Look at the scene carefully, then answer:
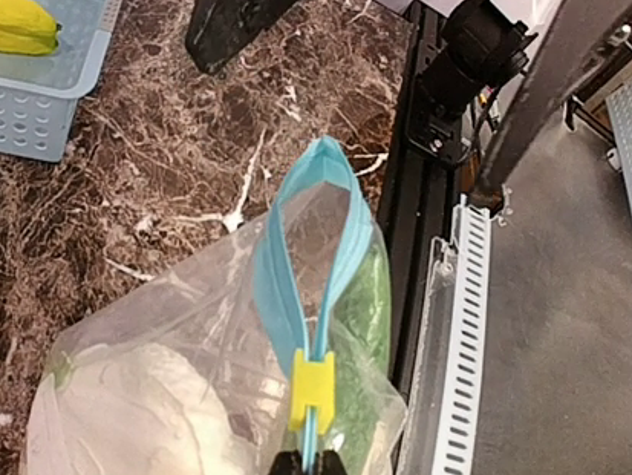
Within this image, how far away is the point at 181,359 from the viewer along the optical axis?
0.15 metres

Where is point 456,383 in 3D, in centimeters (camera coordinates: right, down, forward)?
(11.3, 11.8, 40.3)

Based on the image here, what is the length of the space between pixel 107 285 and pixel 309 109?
0.834 feet

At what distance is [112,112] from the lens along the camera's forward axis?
377 millimetres

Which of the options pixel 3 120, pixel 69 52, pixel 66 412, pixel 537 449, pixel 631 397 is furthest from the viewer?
pixel 631 397

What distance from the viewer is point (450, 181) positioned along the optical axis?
52.5 centimetres

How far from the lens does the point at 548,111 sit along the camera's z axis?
0.291 feet

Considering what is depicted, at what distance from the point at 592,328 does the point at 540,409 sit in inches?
5.80

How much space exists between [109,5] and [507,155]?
1.033ft

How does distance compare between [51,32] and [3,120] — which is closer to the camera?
[3,120]

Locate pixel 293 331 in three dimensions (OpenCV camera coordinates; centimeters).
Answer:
(-0.5, 2.0, 10.8)

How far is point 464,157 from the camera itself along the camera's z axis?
21.18 inches

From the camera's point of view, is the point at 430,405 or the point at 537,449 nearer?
the point at 430,405

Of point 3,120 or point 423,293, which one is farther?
point 423,293

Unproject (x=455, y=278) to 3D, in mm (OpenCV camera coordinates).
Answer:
(124, 37, 457)

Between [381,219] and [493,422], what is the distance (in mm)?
198

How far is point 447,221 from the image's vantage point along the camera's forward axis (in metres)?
0.49

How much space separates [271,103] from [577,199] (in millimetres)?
430

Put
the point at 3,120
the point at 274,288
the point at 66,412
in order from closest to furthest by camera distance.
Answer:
the point at 274,288 < the point at 66,412 < the point at 3,120

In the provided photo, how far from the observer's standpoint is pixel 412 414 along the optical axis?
1.216ft

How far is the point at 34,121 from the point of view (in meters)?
0.29

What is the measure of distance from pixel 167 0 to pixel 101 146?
0.20 m

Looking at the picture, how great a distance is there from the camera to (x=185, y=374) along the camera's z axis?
0.483 ft
